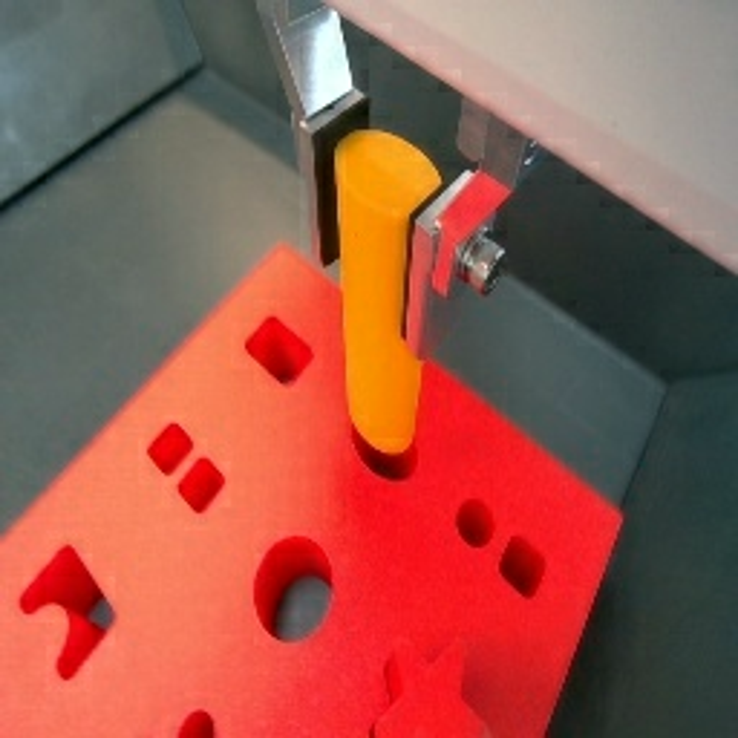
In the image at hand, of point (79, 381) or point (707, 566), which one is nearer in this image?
point (707, 566)

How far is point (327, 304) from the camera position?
0.897ft

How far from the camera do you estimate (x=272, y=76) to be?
416 millimetres

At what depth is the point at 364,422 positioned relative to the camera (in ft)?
0.62

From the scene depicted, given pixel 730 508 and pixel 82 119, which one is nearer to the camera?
pixel 730 508

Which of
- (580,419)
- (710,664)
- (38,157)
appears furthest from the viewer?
(38,157)

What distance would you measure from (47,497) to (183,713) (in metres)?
0.11

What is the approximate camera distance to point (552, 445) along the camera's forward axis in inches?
11.26

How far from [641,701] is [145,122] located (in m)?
0.51

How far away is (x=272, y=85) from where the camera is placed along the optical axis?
42.1 cm

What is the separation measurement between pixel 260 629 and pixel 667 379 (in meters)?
0.28

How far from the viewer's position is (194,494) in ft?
0.77

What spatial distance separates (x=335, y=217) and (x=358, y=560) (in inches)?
4.72

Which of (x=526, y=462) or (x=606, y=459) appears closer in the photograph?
(x=526, y=462)

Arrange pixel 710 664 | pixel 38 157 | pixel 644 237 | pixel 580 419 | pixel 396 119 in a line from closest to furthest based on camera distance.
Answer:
pixel 710 664
pixel 644 237
pixel 580 419
pixel 396 119
pixel 38 157

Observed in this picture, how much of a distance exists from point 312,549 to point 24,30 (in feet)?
1.44

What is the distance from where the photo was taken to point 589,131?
6.7 cm

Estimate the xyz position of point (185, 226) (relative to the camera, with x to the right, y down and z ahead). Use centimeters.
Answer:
(-14.8, -9.0, 37.9)

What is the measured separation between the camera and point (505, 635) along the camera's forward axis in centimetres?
19.3

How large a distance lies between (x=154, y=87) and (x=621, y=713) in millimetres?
529

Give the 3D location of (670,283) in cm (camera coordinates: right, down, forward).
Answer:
(18.7, -3.8, 26.9)

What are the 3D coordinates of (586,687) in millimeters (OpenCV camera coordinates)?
(106, 112, 209)

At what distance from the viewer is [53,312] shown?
1.117 feet
